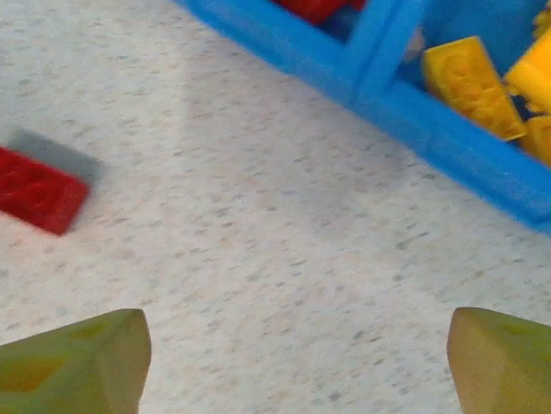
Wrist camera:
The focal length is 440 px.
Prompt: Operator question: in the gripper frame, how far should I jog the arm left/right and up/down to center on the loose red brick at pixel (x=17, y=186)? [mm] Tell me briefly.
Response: Shift 148 mm left and 39 mm down.

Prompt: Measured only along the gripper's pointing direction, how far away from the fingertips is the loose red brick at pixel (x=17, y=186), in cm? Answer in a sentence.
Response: Along the tool axis, the loose red brick at pixel (x=17, y=186) sits beyond the tool tip by 13.4 cm.

